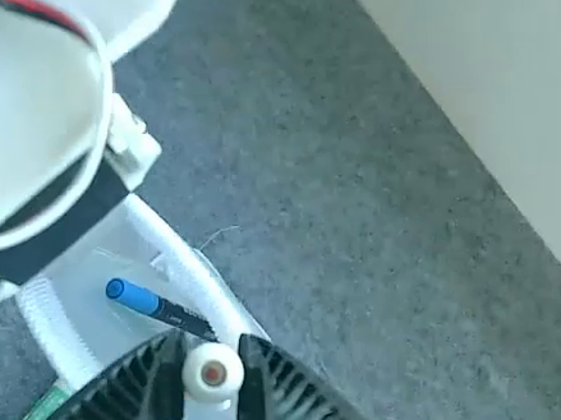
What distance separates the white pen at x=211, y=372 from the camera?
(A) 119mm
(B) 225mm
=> (A)
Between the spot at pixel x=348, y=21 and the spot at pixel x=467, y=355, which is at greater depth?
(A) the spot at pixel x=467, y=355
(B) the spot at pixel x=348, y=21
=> (B)
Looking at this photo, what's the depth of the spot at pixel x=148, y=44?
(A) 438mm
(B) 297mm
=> (A)
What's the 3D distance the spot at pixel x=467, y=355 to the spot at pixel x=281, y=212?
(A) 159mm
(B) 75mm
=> (A)
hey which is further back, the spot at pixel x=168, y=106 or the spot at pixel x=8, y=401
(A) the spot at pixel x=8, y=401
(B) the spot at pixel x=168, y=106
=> (B)
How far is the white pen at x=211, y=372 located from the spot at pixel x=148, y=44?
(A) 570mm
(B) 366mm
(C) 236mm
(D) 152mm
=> (B)
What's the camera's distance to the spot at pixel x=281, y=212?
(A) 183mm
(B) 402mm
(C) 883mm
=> (B)
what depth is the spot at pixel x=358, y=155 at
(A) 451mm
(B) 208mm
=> (A)
